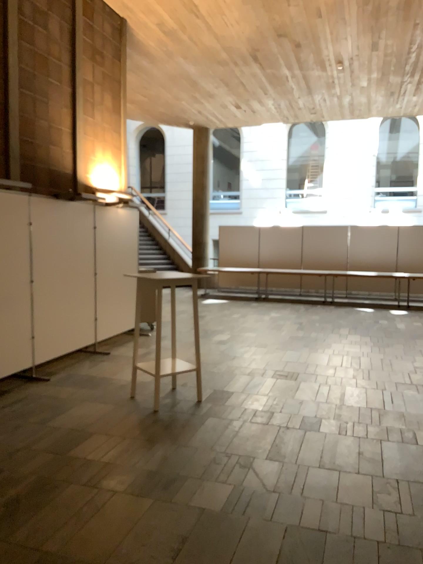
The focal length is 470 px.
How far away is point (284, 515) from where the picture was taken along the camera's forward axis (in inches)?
101

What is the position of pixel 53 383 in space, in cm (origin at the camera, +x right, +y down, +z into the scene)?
(-157, 107, 472)

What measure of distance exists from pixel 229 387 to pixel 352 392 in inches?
46.6

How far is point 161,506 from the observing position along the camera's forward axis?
8.69 ft

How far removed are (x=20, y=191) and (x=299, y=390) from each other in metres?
3.43

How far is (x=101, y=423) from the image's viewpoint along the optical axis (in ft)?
12.4

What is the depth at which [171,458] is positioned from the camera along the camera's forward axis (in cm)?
321

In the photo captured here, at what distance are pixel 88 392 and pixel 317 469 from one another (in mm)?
2331

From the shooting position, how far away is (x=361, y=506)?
2.67 meters

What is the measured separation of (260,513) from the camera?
2.59 metres

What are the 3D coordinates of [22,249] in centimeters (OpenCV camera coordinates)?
(-191, -27, 480)

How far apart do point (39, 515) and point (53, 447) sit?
2.72 ft

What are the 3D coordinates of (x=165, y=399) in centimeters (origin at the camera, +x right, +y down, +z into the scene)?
(-42, 114, 438)

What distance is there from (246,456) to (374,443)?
999 millimetres

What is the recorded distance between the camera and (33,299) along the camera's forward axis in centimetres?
494

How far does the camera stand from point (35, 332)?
4992 millimetres

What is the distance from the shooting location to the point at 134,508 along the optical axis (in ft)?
8.61
